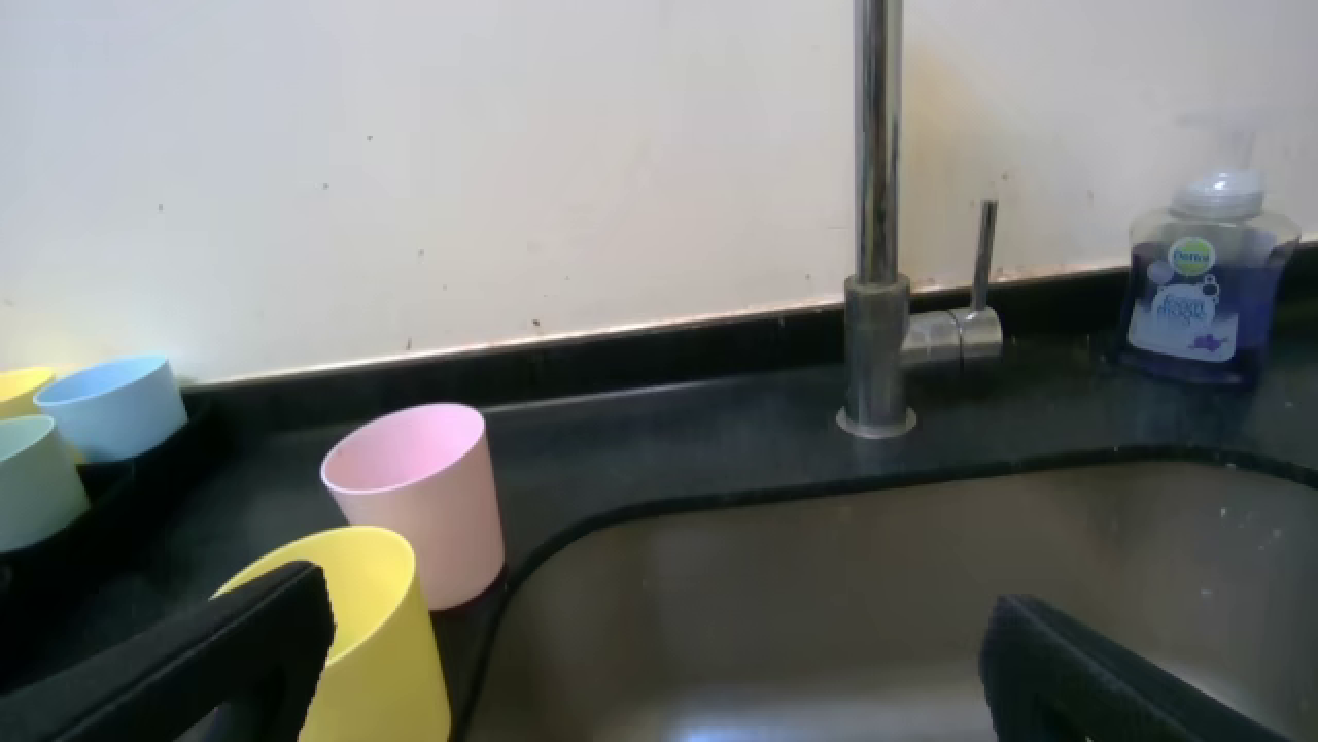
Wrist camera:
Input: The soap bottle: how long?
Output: 130 millimeters.
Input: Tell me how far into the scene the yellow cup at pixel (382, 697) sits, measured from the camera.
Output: 224 millimeters.
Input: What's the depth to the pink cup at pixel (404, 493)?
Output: 297 millimeters.
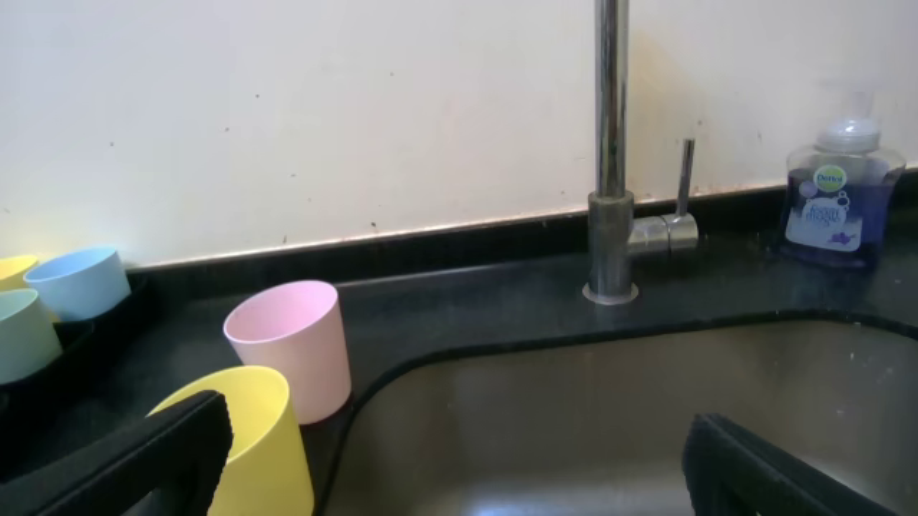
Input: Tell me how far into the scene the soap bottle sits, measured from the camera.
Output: 398 millimeters.
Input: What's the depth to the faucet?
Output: 395 millimeters.
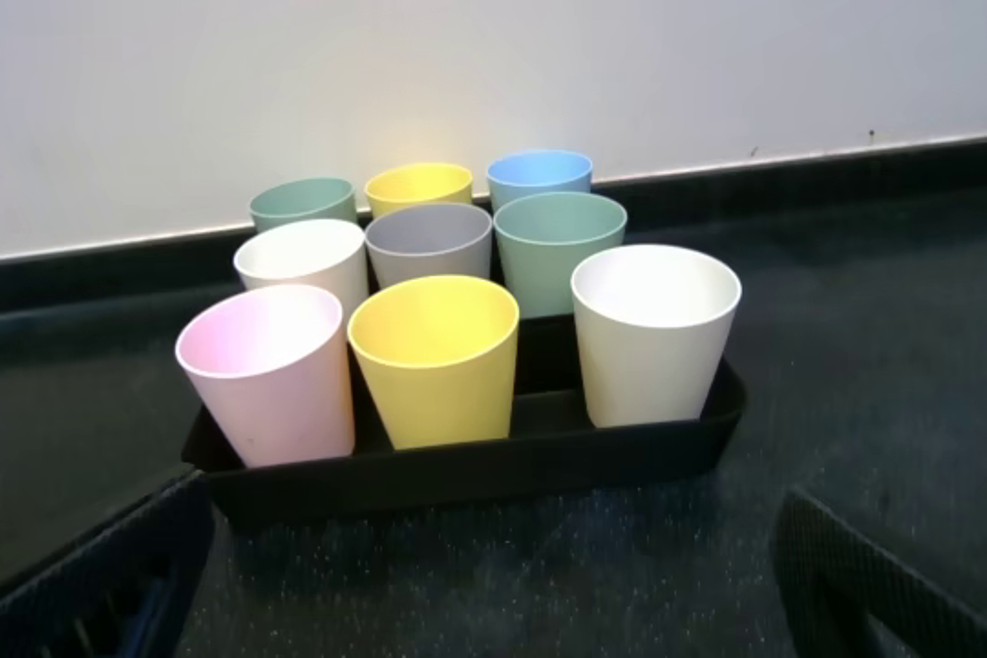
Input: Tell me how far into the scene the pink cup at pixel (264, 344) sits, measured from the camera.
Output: 300 millimeters.
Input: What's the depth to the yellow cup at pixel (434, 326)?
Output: 301 millimeters.
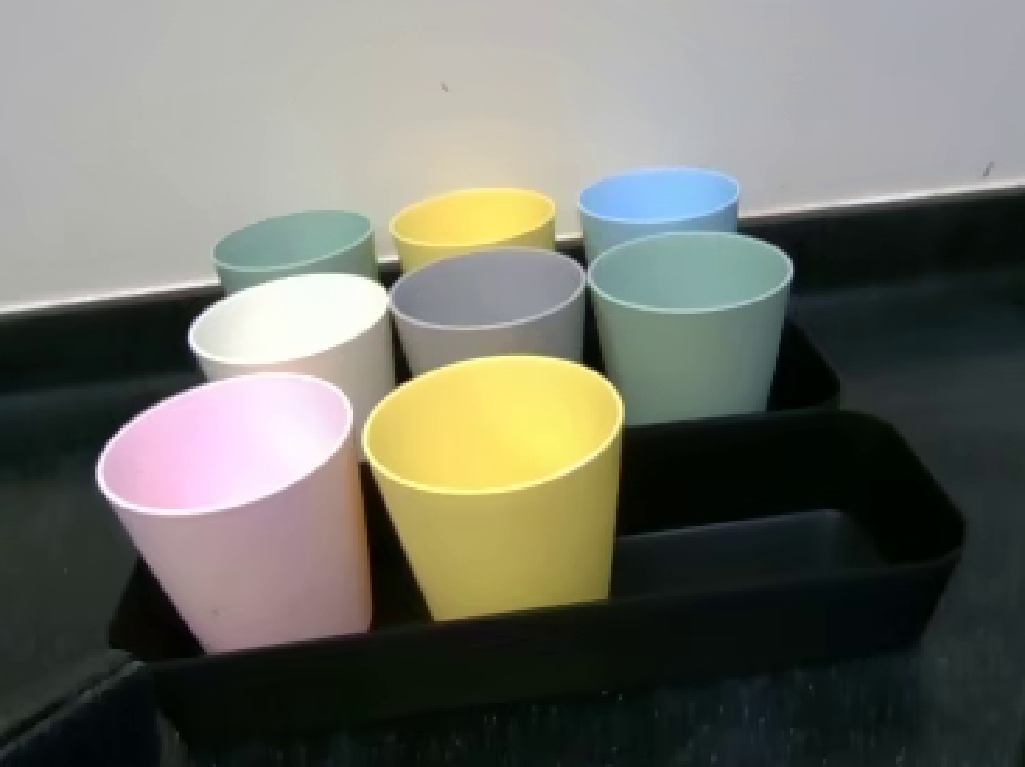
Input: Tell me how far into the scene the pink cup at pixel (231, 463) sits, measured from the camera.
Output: 298 millimeters.
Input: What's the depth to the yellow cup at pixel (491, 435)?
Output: 300 millimeters.
